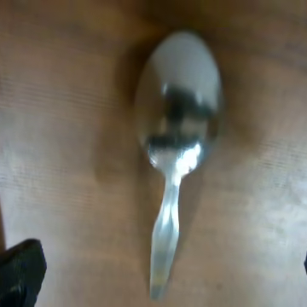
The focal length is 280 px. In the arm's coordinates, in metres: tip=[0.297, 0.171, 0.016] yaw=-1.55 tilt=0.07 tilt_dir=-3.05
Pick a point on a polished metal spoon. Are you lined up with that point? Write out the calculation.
Polished metal spoon: pixel (176, 153)
Going straight down, the gripper lands at: (175, 221)
Gap right in the image ≈ 0.000 m
Gap up in the image ≈ 0.035 m
Image right, in the arm's axes = (cos(yaw), sin(yaw)) = (cos(-1.55), sin(-1.55)) = (0.021, -1.000)
Image up, in the arm's axes = (-sin(yaw), cos(yaw)) = (1.000, 0.021)
Move = gap right × image right + gap up × image up = 0.000 × (0.021, -1.000) + 0.035 × (1.000, 0.021) = (0.035, 0.001) m
New position = tip + move = (0.297, 0.171) + (0.035, 0.001) = (0.332, 0.172) m
Distance to move = √(0.035² + 0.001²) = 0.035 m
Lined up (within 0.02 m)? 0.035 ≥ 0.02, so no
